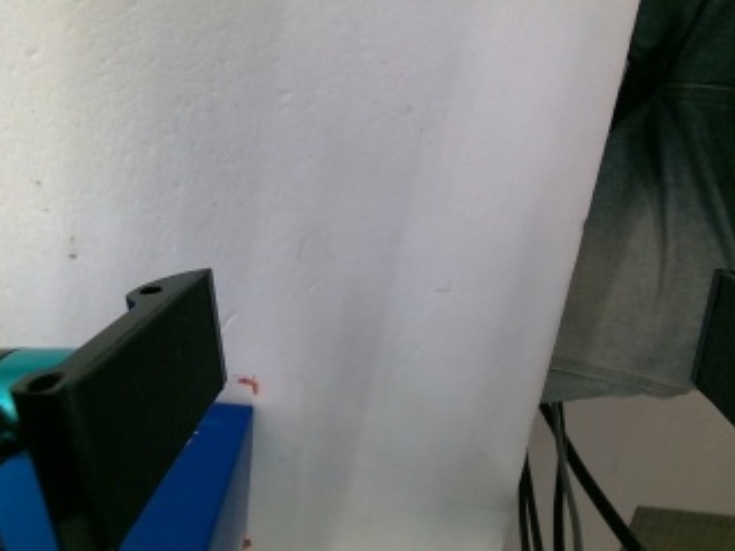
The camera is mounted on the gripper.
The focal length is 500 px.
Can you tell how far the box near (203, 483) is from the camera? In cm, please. It's 19.2 centimeters away.
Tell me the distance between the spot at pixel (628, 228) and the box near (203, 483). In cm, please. It's about 29.3 centimeters.
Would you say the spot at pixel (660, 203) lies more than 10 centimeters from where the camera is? yes
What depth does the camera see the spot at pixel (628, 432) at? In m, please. 1.005 meters or so.
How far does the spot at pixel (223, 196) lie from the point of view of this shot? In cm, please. The spot at pixel (223, 196) sits about 21.6 centimeters away.
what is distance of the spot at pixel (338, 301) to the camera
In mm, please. It's about 232 millimeters away.
